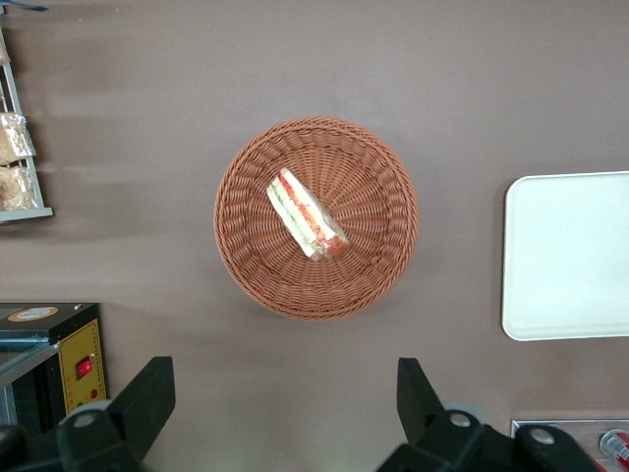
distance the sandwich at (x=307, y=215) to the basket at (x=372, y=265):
15.2 centimeters
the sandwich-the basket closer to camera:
the sandwich
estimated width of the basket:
29.2 centimeters
